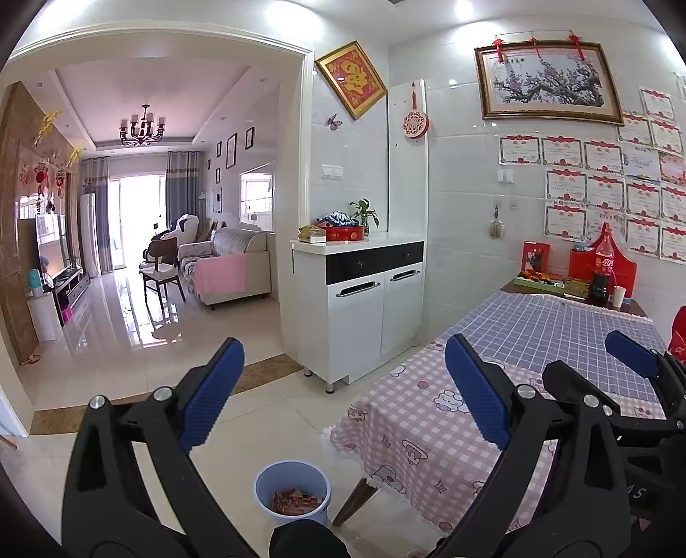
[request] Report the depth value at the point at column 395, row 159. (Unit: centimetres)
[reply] 189.9 centimetres
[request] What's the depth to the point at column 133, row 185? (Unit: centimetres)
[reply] 419.6 centimetres
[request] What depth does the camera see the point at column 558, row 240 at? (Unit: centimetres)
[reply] 116.0 centimetres
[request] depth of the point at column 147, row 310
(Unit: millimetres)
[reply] 2405 millimetres
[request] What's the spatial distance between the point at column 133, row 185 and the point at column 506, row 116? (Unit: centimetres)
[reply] 640.8 centimetres
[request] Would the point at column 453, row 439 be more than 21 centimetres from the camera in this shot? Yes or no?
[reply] Yes
